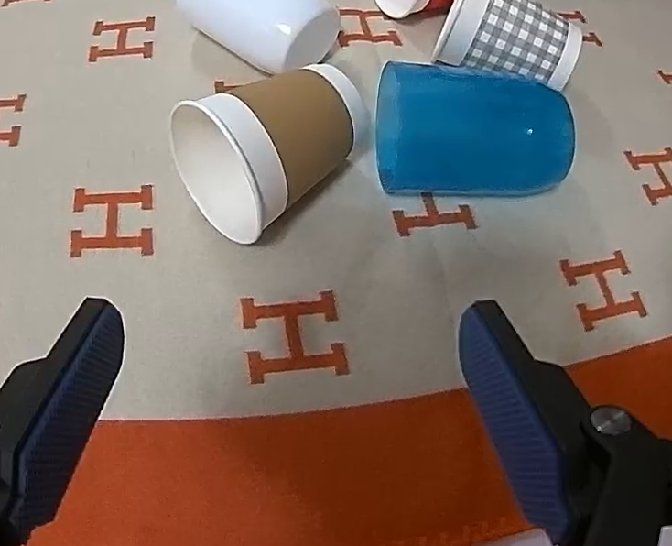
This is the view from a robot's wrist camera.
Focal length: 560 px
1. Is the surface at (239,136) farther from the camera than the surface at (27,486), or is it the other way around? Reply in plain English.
My answer is the surface at (239,136).
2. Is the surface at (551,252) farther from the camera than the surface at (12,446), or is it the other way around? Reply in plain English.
My answer is the surface at (551,252).
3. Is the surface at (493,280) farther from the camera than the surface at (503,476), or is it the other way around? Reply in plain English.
My answer is the surface at (493,280).
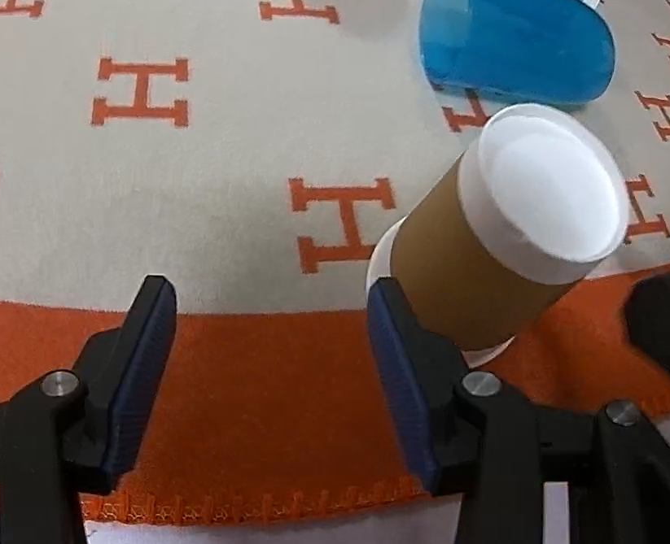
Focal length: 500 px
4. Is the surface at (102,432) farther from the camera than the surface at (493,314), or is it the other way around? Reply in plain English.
My answer is the surface at (493,314).
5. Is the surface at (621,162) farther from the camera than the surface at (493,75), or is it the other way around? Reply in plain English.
My answer is the surface at (621,162).
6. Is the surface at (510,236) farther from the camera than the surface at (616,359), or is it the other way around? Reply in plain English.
My answer is the surface at (616,359).
